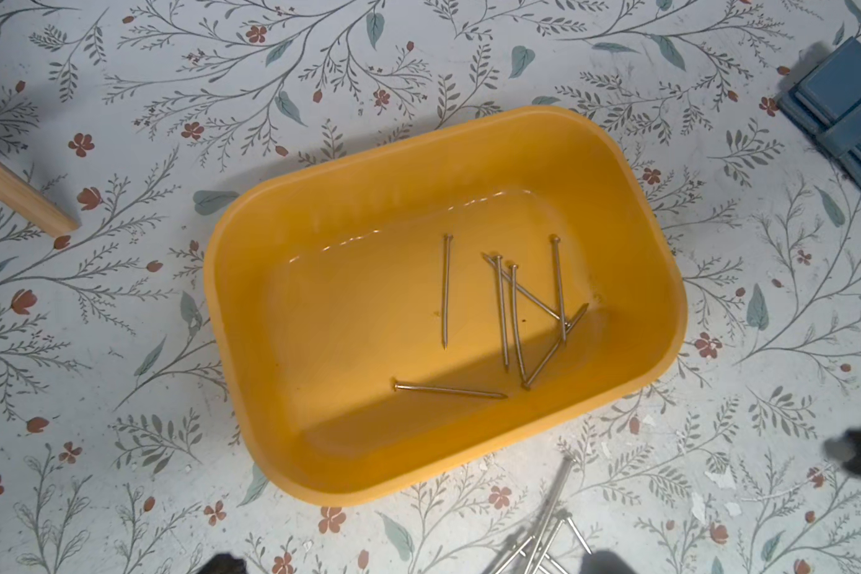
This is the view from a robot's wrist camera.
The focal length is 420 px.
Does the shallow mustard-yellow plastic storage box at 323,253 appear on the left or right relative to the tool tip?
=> left
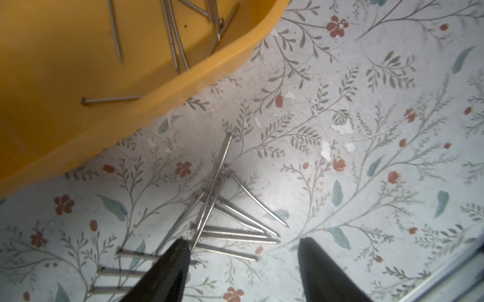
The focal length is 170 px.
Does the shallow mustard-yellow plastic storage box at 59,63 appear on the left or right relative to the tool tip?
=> left
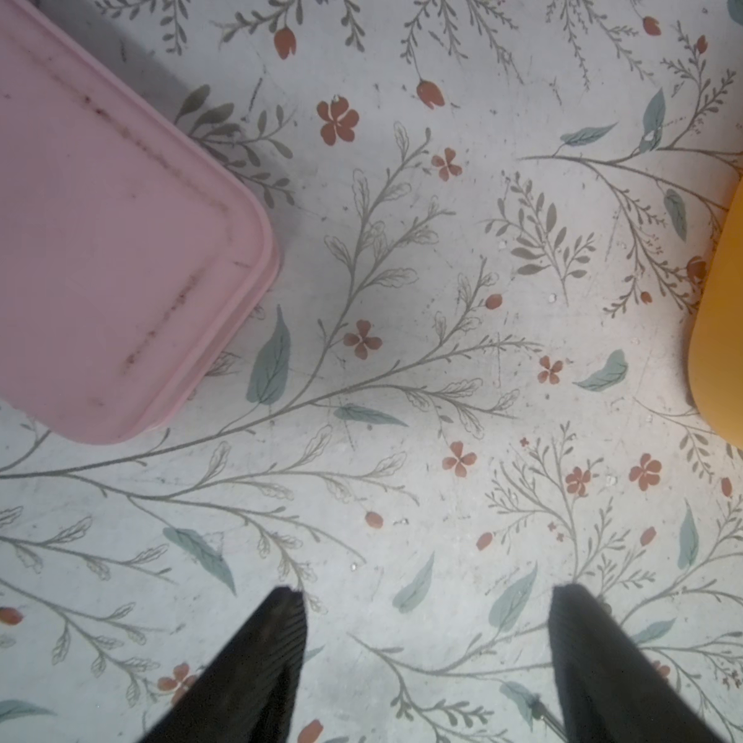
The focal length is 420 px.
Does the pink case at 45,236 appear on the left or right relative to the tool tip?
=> left
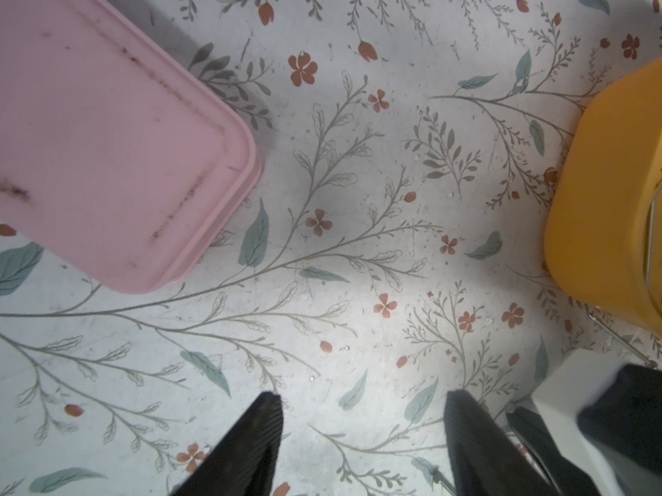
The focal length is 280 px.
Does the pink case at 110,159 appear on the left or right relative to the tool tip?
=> left
